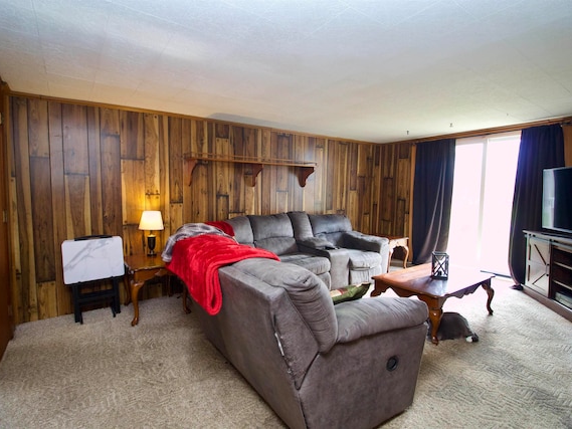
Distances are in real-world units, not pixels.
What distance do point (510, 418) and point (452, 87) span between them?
7.99 ft

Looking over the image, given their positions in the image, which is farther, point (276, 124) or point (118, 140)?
point (276, 124)

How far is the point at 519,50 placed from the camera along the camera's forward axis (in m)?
2.00

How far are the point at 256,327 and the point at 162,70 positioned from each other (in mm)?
2005

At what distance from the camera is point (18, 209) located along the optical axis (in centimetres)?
295

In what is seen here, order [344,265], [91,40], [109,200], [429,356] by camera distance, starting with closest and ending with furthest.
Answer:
[91,40]
[429,356]
[109,200]
[344,265]

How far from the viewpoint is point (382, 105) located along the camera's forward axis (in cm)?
331

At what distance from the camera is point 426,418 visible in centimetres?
183

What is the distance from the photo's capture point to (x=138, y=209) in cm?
355

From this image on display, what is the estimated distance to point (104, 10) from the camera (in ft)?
5.15

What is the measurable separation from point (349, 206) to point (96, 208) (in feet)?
12.9

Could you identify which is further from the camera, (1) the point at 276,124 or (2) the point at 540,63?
(1) the point at 276,124

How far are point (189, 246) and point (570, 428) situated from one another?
8.15 feet

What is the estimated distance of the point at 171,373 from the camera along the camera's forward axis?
2.24m

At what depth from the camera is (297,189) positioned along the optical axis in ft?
16.3

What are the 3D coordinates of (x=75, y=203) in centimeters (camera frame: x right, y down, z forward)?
(-219, -11, 323)

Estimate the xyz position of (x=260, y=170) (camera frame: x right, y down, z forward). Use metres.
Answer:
(-0.35, -0.60, 4.27)

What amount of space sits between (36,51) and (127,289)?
2.42 meters

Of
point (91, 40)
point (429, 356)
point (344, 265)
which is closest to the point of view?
point (91, 40)

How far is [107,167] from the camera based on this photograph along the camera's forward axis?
3356mm

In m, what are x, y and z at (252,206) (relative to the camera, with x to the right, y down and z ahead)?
(-0.48, -0.11, 4.48)

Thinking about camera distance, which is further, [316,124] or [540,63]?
[316,124]

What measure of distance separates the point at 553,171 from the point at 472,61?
2.33 m
